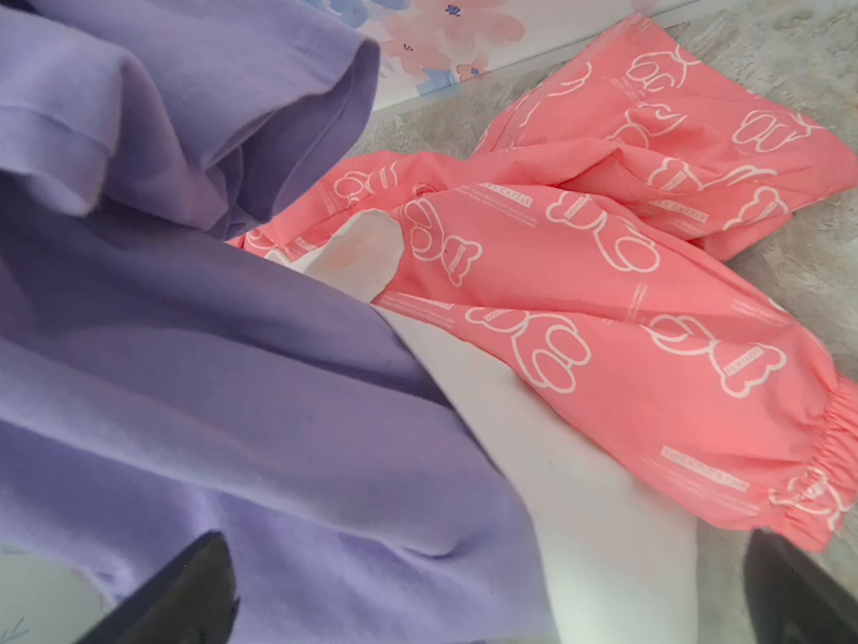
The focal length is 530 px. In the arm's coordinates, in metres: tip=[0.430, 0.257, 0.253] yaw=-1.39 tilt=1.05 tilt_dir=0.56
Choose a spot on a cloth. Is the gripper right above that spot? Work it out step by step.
Cloth: pixel (569, 238)
Going straight down, the gripper lands at: (734, 550)
Gap right in the picture ≈ -0.046 m
Gap up in the picture ≈ 0.149 m
Picture right, in the arm's axes = (cos(yaw), sin(yaw)) = (cos(-1.39), sin(-1.39)) = (0.180, -0.984)
Picture up, in the arm's axes = (-sin(yaw), cos(yaw)) = (0.984, 0.180)
Move = gap right * picture right + gap up * picture up = -0.046 * (0.180, -0.984) + 0.149 * (0.984, 0.180) = (0.138, 0.072) m
New position = tip + move = (0.430, 0.257) + (0.138, 0.072) = (0.568, 0.329) m
Distance to move = sqrt(0.138^2 + 0.072^2) = 0.156 m
Lined up (within 0.02 m)? 0.156 >= 0.02, so no
